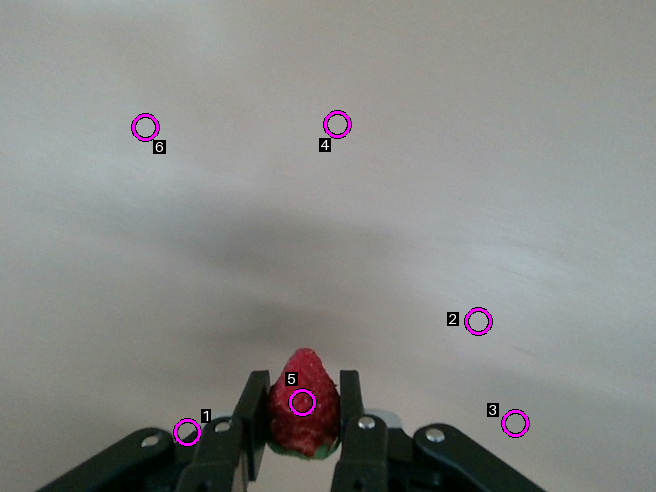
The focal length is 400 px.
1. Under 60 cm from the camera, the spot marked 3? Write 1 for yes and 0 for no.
1
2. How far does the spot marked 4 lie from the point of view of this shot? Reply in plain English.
Estimated at 27.5 cm.
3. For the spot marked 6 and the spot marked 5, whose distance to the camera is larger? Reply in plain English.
Looks like the spot marked 6.
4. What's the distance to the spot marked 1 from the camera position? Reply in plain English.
Roughly 29.0 cm.
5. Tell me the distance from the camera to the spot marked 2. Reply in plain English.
The spot marked 2 sits about 26.5 cm away.
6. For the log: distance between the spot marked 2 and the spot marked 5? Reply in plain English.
roughly 16.6 cm
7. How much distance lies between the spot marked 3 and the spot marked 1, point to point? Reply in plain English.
approx 23.1 cm
